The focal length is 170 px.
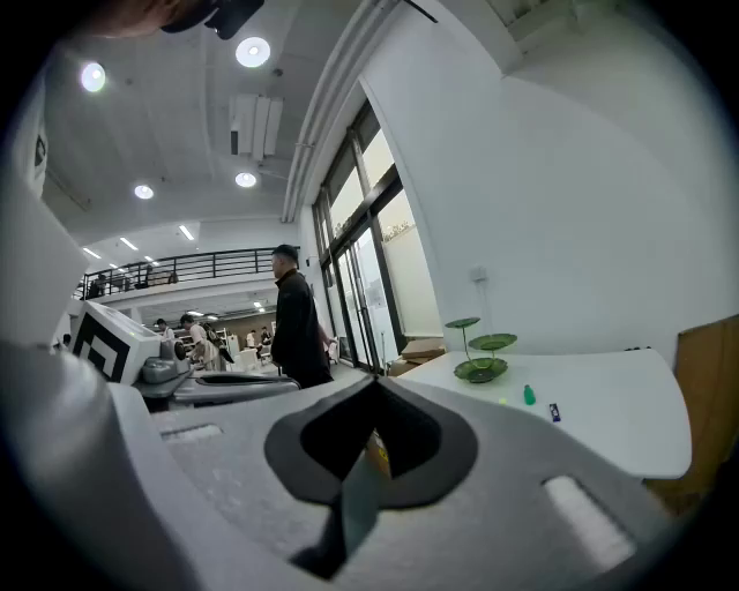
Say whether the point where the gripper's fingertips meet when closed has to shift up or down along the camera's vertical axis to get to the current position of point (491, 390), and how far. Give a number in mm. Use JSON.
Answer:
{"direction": "down", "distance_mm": 334}

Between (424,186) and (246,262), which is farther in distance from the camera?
(246,262)

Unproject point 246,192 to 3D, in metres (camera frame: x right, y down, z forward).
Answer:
(-3.346, -2.671, 3.698)

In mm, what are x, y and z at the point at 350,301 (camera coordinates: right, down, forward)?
(-412, 187, 3327)

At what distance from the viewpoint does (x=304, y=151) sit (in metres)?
2.907

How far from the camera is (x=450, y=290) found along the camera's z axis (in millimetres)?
1208

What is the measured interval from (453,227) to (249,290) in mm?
4571

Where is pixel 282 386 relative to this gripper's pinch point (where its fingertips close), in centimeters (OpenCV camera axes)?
(-6.8, 2.6, 2.1)

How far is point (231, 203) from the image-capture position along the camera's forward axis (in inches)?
140.29

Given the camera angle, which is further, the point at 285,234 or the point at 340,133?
the point at 285,234

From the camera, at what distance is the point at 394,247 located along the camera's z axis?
217.7 centimetres

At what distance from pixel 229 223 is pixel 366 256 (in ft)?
13.083

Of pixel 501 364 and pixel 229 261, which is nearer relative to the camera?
pixel 501 364

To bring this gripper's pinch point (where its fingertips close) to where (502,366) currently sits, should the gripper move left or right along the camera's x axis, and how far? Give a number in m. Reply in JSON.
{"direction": "right", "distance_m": 0.590}

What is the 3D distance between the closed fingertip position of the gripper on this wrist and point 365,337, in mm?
2918

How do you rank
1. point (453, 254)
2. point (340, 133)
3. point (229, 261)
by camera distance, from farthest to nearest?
point (229, 261) > point (340, 133) > point (453, 254)

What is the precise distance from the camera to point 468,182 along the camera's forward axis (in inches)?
37.58

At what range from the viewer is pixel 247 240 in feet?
12.876

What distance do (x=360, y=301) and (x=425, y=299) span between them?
4.400ft

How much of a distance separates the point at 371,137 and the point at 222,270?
4.315 m

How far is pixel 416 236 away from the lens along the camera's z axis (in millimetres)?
1831

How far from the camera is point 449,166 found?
1.030 meters

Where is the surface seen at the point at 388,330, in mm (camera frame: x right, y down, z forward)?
(235, 545, 2422)

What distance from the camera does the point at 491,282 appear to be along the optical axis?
953 millimetres

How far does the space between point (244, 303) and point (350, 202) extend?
11.678ft

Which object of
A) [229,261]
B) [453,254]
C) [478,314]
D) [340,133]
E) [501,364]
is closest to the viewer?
[501,364]

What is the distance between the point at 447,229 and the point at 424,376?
993mm
